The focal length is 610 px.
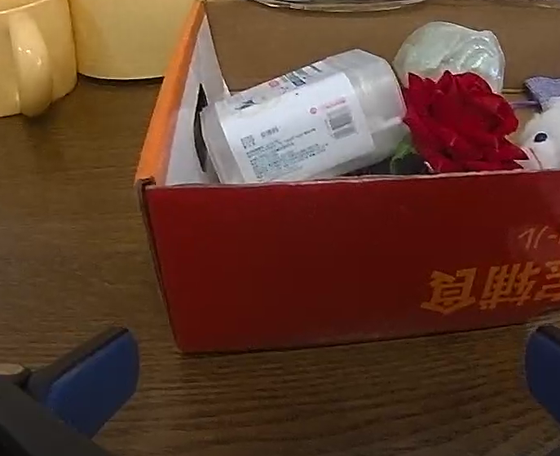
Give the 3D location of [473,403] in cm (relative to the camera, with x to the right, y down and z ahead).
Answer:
(6.2, 5.8, 18.7)

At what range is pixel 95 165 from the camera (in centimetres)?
33.4

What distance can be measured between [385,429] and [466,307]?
52 mm

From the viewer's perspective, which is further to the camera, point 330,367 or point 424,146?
point 424,146

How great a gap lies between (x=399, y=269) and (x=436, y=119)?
77 mm

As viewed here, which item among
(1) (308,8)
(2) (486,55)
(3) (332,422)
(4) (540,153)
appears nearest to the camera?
(3) (332,422)

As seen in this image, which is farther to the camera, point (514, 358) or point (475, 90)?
point (475, 90)

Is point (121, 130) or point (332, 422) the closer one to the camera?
point (332, 422)

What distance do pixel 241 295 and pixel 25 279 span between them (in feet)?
0.377

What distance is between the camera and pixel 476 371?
0.650ft

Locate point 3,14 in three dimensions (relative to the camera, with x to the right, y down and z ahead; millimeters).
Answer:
(-184, -135, 352)

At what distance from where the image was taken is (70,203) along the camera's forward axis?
0.987 ft

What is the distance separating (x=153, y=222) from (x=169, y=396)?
0.062m

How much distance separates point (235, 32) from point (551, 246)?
24.7 cm

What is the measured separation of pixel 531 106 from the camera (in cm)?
37.0

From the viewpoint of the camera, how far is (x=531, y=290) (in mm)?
201

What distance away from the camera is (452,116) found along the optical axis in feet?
0.772

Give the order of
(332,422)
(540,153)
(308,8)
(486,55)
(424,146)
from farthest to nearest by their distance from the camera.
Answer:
(308,8)
(486,55)
(540,153)
(424,146)
(332,422)

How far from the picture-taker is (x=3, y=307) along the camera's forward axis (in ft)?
0.775

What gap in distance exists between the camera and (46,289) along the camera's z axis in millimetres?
246

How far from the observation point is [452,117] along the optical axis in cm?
23.5

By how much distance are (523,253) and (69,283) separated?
7.11 inches

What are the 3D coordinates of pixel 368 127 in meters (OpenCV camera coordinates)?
(0.035, -0.041, 0.243)
